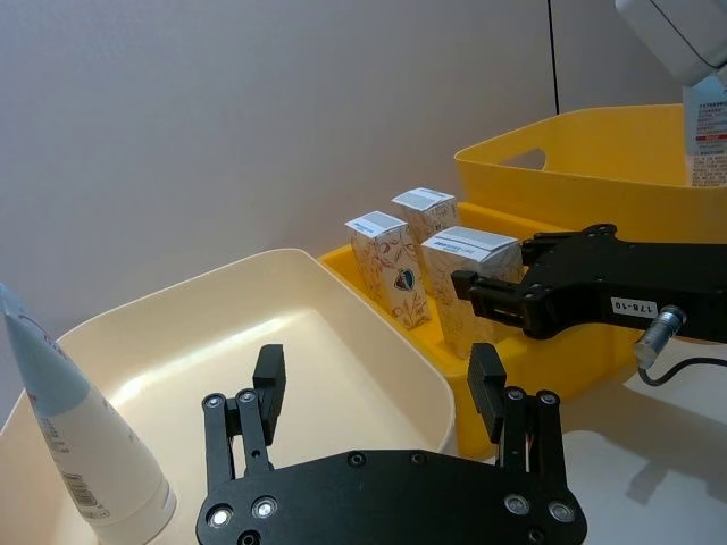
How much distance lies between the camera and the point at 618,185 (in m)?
0.30

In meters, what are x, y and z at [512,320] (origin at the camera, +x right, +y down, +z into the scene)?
(0.083, 0.026, 0.248)

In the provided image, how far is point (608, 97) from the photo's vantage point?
0.60m

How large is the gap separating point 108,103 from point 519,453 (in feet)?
1.37

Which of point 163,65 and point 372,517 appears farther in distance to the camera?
point 163,65

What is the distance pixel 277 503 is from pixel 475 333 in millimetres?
232

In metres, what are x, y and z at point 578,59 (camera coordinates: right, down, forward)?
(0.274, -0.273, 0.560)

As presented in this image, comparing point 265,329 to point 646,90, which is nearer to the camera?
point 265,329

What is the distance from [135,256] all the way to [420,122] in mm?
332

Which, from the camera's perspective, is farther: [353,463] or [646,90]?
[646,90]

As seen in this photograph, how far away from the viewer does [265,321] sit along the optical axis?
0.48 meters

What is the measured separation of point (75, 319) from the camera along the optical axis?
0.43 meters

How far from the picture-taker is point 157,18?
1.241ft

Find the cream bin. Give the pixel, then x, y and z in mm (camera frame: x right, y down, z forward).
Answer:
(376,341), at (10, 46, 310)

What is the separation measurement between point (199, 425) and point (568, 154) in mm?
509

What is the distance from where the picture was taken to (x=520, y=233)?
0.40 m

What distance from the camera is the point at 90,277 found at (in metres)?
0.42

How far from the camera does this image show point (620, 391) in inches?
11.44
